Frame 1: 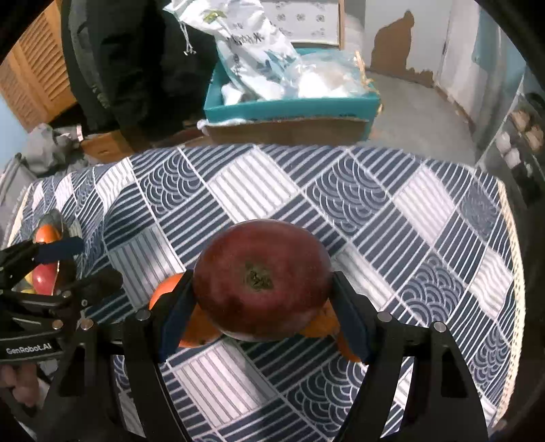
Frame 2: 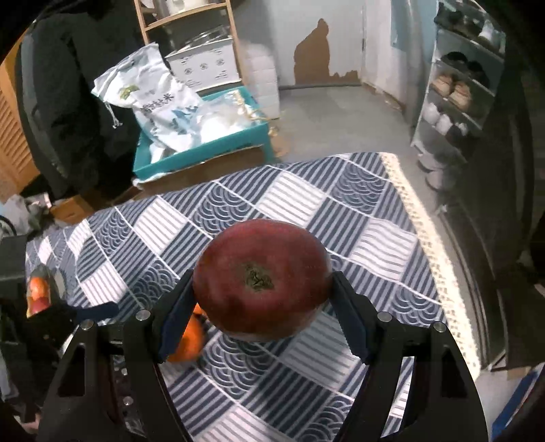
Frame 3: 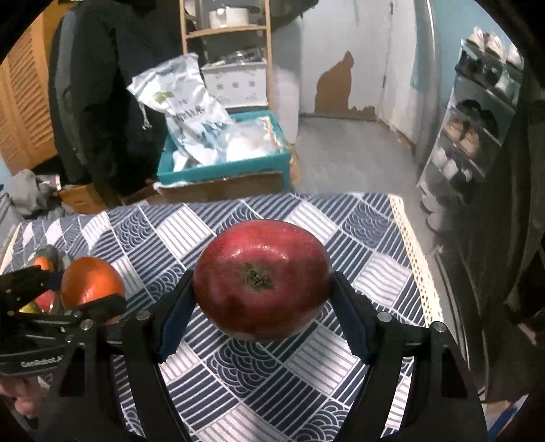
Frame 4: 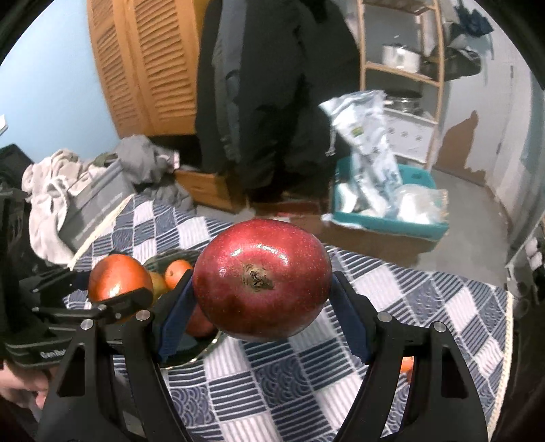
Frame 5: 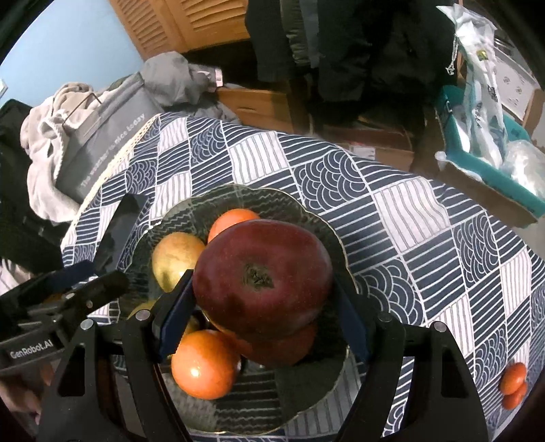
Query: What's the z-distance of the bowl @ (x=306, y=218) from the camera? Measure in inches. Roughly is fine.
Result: 7 inches
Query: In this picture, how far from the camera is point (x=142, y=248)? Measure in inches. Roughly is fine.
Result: 9 inches
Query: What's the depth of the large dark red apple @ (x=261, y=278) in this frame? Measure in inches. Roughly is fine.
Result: 4 inches
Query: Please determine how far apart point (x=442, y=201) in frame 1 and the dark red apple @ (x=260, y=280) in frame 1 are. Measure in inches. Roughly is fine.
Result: 10 inches
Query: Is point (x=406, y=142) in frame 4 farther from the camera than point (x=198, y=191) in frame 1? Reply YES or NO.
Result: YES
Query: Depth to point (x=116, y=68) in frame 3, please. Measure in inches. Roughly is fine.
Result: 15 inches
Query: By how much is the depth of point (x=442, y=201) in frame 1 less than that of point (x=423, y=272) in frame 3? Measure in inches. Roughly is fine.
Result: 2 inches
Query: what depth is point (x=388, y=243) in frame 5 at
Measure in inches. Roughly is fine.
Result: 7 inches
